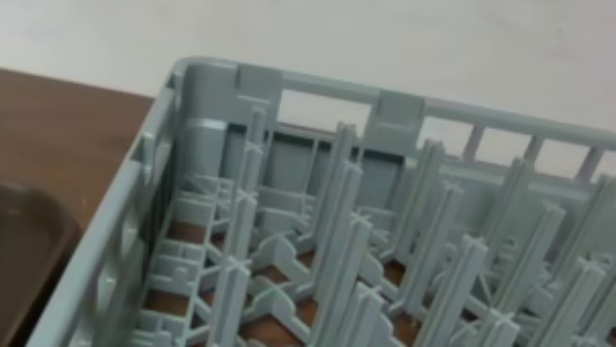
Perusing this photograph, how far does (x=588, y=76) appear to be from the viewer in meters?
0.595

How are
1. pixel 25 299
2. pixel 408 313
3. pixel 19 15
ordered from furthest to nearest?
pixel 19 15 → pixel 408 313 → pixel 25 299

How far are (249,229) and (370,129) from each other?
0.128 metres

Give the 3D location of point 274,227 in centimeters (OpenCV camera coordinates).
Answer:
(-2.4, 3.6, 43.8)

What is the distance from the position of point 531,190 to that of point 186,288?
22.6cm

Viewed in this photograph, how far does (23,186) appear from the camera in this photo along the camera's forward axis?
1.335ft

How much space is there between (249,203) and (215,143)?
0.358ft

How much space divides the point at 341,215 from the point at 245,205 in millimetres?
66

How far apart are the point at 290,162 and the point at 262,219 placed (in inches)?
1.73

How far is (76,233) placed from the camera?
1.281 feet

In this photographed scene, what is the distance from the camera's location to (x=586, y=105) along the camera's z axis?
60.7 cm

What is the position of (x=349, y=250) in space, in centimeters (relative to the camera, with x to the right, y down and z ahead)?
(1.9, 3.9, 33.8)

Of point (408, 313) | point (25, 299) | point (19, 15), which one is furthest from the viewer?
point (19, 15)

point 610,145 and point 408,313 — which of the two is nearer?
point 408,313

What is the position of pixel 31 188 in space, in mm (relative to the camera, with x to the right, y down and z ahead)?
(-179, 10, 406)

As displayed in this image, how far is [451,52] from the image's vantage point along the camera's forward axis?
1.922 feet

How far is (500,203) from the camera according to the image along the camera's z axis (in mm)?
439

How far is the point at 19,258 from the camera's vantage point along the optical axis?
36.2 cm

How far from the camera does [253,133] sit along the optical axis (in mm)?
430

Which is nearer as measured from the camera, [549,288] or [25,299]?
[25,299]

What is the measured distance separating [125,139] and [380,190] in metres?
0.208

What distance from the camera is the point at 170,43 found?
581 millimetres
